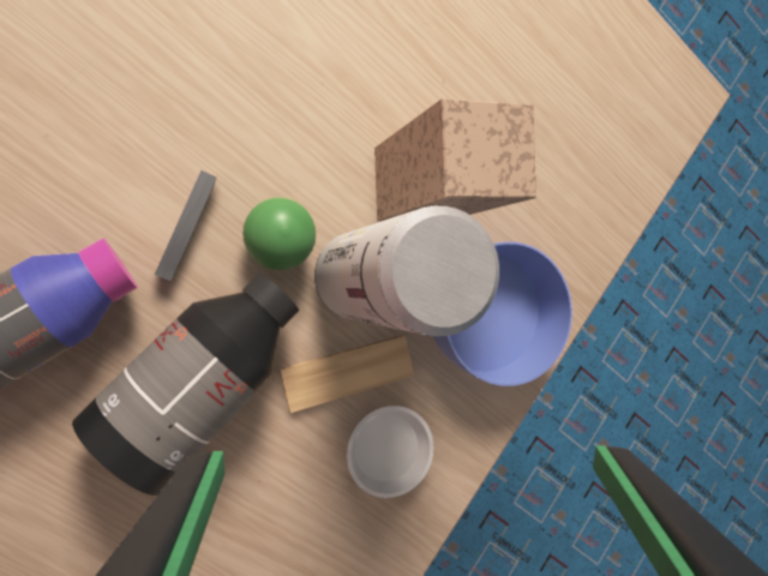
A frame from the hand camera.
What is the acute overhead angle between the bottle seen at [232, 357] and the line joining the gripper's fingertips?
around 45 deg
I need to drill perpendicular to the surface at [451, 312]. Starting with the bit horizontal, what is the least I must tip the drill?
around 90 deg
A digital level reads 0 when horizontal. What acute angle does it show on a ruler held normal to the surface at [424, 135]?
around 0 deg
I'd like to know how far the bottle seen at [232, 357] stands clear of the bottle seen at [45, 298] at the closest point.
around 2.3 cm
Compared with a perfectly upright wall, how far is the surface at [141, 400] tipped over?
around 61 deg
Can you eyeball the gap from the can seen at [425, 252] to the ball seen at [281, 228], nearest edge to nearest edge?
around 0.7 cm
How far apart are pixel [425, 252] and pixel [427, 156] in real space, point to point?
around 7.3 cm
